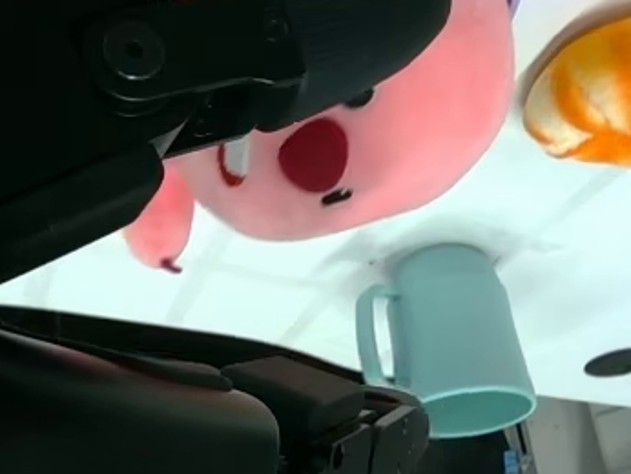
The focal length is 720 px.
Input: depth check: the mug near (447, 332) beyond the doll near (431, 103)? Reply YES or NO.
Output: YES
Input: depth check: the surface at (622, 130) beyond the surface at (420, 61)? Reply YES or NO.
Output: YES
Input: depth check: the surface at (482, 10) beyond the surface at (584, 223)? Reply YES or NO.
Output: NO
Input: depth check: the surface at (504, 341) beyond the surface at (369, 168)? Reply YES or NO.
Output: YES
Input: What distance separates the surface at (309, 79) from the camera? Reply in plain English.
Output: Maybe 0.100 m.
